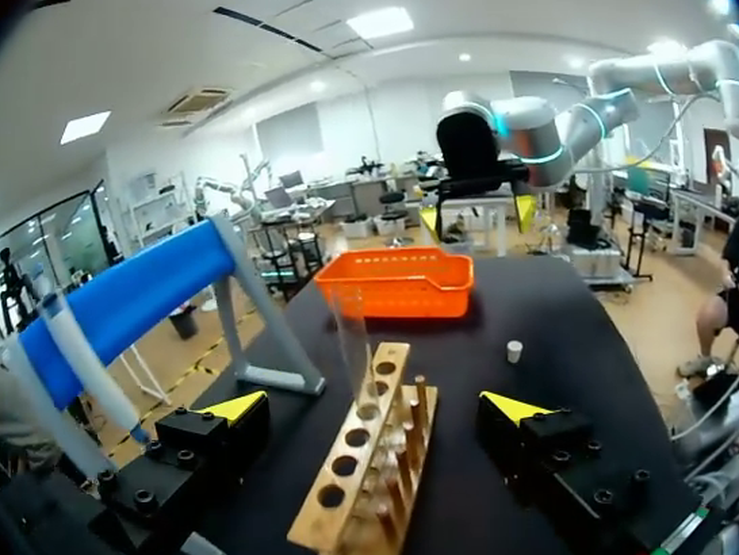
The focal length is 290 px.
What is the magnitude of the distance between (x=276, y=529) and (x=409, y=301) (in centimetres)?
40.9

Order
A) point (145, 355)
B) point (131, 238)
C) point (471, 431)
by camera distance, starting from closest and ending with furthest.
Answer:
point (471, 431)
point (145, 355)
point (131, 238)

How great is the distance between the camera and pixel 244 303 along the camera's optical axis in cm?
265.3

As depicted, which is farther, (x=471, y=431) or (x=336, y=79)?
(x=336, y=79)

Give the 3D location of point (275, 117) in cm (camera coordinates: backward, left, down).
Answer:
(-526.1, 201.3, -347.1)

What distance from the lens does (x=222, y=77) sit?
2581 millimetres

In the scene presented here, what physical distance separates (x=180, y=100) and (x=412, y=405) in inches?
169.73

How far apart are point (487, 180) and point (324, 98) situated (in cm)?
574.1

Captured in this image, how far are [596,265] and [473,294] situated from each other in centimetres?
184.2

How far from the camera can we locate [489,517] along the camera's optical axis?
7.01 inches

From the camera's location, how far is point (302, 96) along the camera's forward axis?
4341mm

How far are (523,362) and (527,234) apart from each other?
124.81 inches

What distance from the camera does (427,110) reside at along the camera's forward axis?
442.7 cm

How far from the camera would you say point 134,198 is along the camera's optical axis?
3.138m

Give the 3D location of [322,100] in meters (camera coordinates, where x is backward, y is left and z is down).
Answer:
(-4.866, 0.922, -3.506)

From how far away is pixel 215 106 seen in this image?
344.0 centimetres

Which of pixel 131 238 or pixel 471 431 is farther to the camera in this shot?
pixel 131 238

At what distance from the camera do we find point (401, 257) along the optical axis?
62.3 centimetres

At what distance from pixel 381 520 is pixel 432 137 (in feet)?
17.490

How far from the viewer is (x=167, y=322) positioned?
2560 millimetres

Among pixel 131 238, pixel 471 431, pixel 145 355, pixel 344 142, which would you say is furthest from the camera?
pixel 344 142

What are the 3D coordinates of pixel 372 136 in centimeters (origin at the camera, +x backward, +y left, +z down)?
(-495.3, -5.9, -266.6)

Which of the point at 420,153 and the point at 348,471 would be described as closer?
the point at 348,471
